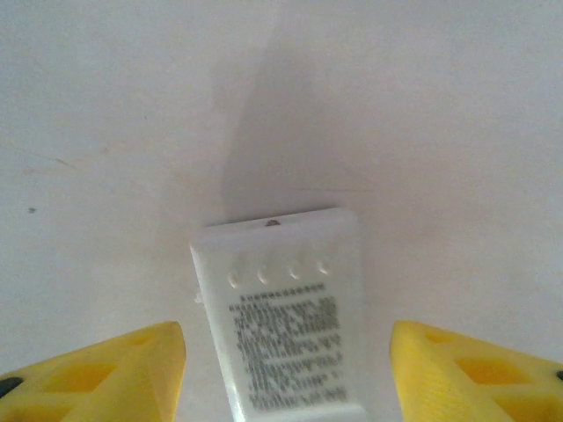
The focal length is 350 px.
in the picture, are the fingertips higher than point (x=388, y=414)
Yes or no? Yes.
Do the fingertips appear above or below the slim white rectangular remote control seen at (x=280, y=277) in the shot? Below.
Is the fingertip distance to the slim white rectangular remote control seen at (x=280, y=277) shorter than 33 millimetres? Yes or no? Yes.
